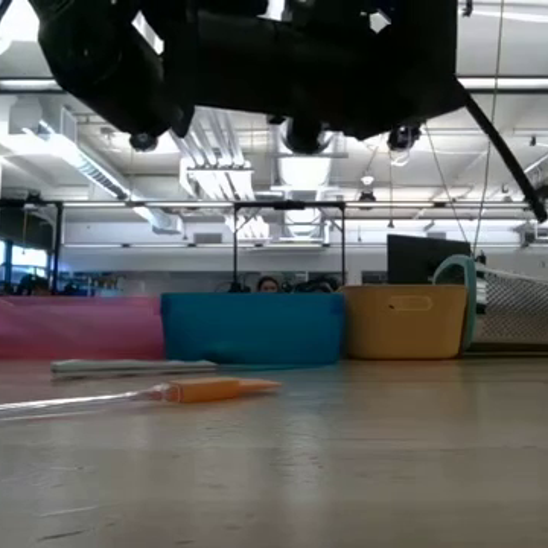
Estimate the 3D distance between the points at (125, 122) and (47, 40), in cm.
6.4
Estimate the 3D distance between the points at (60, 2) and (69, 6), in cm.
0.8
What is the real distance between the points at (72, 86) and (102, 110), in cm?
3.2
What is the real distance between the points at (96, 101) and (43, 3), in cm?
7.4
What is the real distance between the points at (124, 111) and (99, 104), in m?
0.016
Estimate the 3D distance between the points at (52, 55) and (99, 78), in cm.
3.3
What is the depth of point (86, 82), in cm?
29.3
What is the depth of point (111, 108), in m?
0.316
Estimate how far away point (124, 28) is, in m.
0.286
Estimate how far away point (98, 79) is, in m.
0.292
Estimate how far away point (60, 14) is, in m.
0.296
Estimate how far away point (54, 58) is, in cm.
29.4
